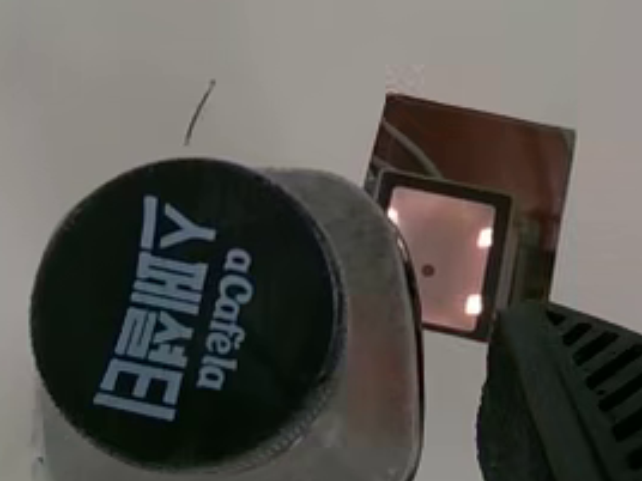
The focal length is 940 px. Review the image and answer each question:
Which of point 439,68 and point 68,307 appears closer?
point 68,307

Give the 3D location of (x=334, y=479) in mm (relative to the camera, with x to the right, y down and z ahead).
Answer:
(2, 35, 137)

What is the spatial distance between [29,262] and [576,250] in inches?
6.49

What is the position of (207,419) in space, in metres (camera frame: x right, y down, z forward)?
(-0.013, 0.021, 0.109)

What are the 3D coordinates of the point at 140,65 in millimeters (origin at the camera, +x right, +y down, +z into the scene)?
(-58, -56, 295)

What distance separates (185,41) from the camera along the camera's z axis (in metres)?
0.297

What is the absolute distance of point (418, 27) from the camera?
0.299 meters

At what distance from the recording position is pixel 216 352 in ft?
0.363

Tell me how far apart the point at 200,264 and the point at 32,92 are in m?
0.202

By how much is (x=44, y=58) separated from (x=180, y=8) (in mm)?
47

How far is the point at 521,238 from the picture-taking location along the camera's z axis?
0.935 feet

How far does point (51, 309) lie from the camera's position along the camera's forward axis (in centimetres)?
11.2

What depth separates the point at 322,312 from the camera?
0.112 m

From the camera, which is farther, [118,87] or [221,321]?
[118,87]

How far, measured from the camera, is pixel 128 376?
110 mm

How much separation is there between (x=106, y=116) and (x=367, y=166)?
0.273 ft

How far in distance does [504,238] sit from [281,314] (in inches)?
7.20

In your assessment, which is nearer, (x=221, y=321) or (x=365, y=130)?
(x=221, y=321)

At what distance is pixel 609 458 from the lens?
9.1 centimetres

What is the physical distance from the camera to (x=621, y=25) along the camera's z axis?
0.985ft
